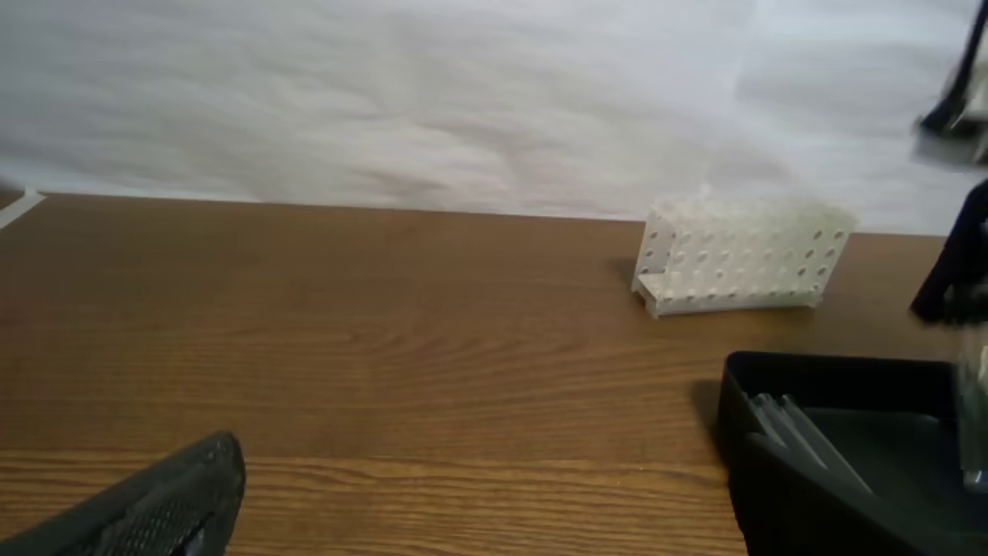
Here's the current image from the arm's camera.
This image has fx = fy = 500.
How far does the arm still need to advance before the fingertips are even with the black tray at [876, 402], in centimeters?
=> Approximately 21.5 centimeters.
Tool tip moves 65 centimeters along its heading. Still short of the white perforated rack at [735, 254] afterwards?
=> nope
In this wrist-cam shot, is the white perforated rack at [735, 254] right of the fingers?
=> yep
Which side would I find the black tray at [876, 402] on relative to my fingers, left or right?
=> Right, no doubt.
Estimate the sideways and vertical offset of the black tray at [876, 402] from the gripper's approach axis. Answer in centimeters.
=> The sideways and vertical offset from the gripper's axis to the black tray at [876, 402] is 27.4 centimeters to the right and 16.1 centimeters down.
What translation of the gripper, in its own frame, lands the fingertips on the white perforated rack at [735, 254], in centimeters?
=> It's 21.2 centimeters to the right, 10.0 centimeters down and 34.0 centimeters forward.
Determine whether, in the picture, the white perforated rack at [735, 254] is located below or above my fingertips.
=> The white perforated rack at [735, 254] appears above the fingertips in the picture.
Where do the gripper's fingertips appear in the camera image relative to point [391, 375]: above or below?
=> In the camera image, the gripper's fingertips are below point [391, 375].
